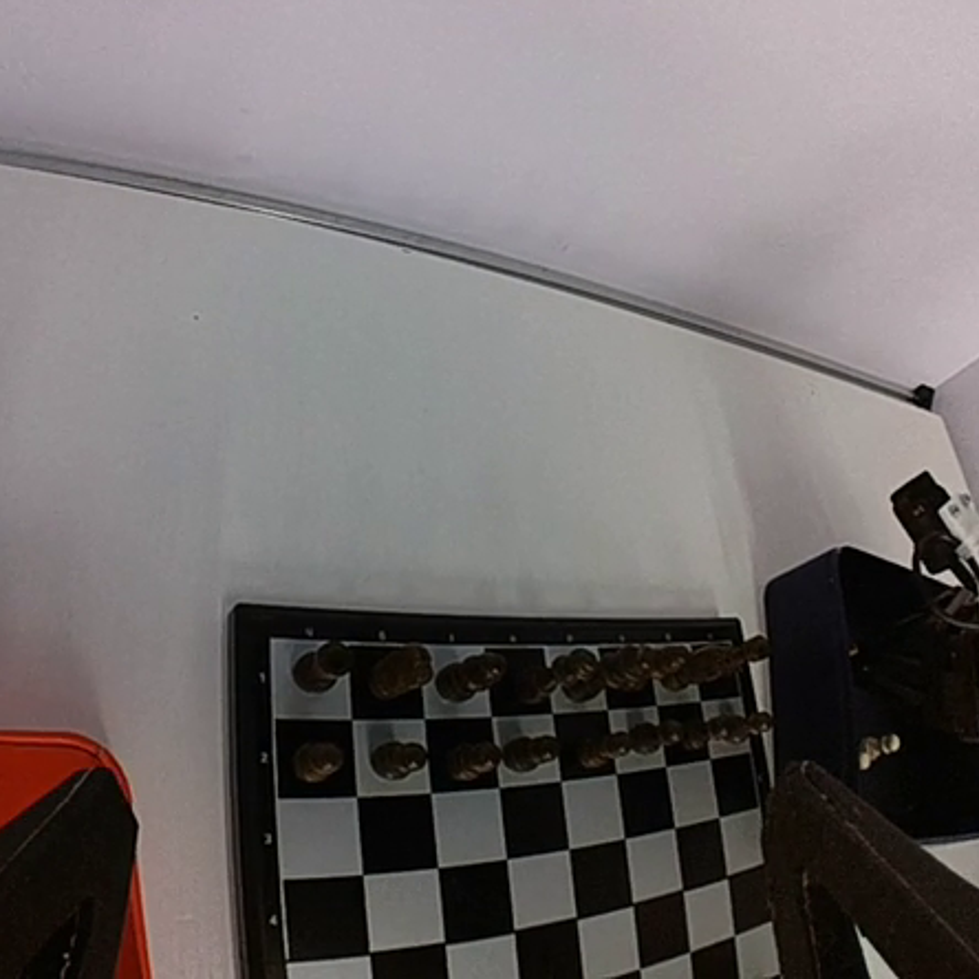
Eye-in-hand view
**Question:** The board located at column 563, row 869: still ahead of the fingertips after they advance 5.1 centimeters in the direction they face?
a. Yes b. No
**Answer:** a

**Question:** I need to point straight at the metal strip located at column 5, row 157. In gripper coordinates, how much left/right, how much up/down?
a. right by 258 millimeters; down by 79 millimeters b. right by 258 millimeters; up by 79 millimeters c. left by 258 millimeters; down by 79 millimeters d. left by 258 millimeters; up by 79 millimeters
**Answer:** d

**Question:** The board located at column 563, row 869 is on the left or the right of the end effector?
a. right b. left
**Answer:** a

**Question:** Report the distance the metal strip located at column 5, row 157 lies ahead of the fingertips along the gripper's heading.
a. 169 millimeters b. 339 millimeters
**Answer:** b

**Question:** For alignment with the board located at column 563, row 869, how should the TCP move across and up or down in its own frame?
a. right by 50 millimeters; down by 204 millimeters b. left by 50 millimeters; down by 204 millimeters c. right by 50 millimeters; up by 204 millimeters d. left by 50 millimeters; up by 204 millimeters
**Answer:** a

